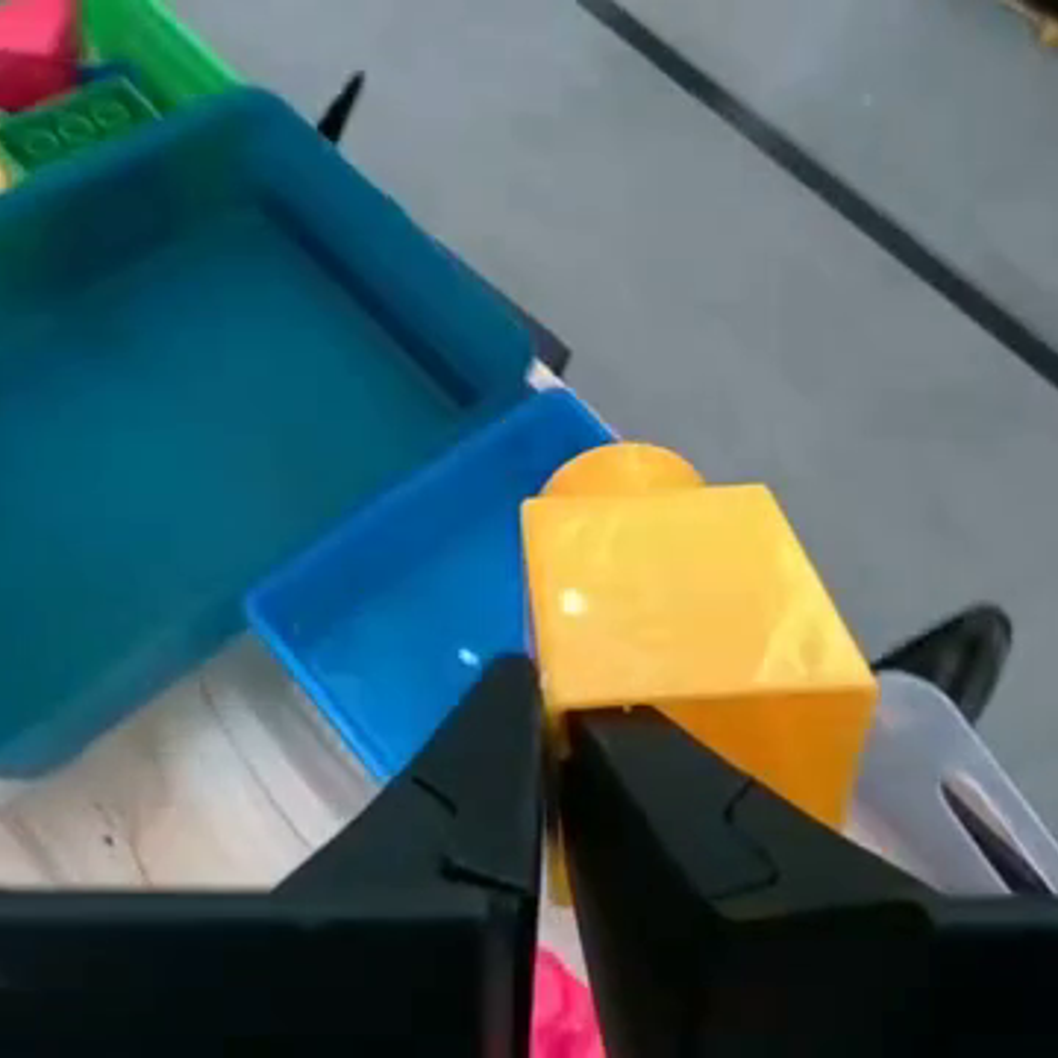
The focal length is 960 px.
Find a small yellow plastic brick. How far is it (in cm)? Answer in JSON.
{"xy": [683, 615], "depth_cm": 9.9}
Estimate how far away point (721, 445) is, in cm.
154.1
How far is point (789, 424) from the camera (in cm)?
158.2
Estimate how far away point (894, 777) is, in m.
0.333
